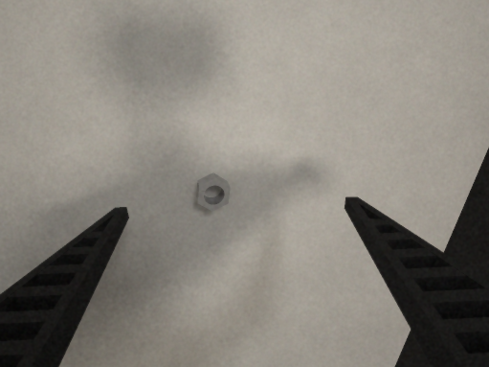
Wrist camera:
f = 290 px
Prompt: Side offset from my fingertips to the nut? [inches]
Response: 0.4 left

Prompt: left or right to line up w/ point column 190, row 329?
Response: left

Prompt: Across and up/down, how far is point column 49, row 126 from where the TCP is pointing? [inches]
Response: 3.3 left and 1.0 up

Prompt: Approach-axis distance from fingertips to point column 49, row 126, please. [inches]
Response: 1.1

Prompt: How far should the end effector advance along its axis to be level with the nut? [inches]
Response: 1.3

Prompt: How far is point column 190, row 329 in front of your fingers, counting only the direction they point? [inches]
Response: 0.8

